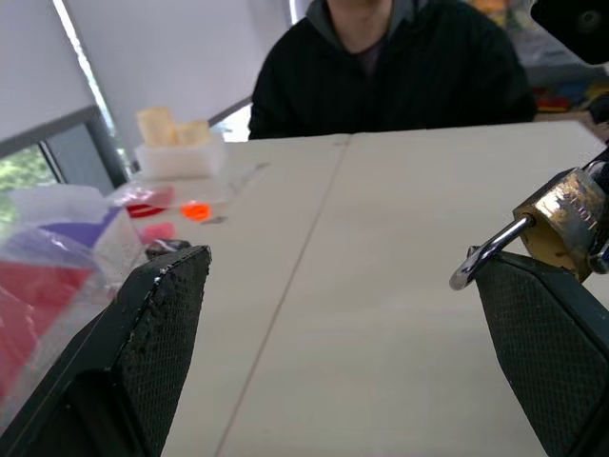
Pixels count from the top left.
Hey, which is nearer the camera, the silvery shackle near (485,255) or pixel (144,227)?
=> the silvery shackle near (485,255)
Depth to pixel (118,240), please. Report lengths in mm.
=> about 377 millimetres
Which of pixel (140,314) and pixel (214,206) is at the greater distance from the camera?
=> pixel (214,206)
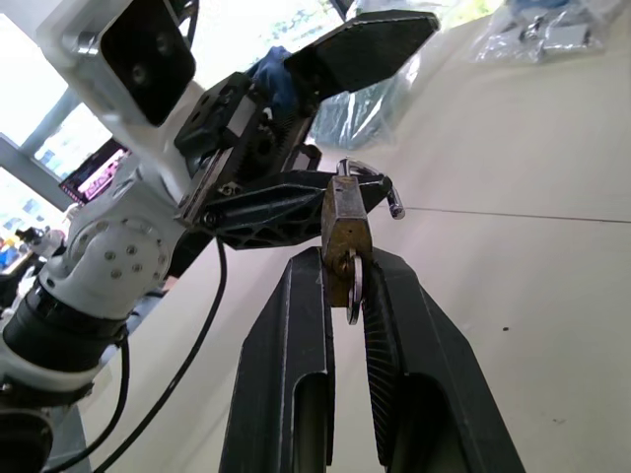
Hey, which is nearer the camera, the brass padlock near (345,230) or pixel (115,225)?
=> the brass padlock near (345,230)
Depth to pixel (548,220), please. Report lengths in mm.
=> about 274 millimetres
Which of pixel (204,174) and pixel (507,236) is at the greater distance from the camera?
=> pixel (507,236)
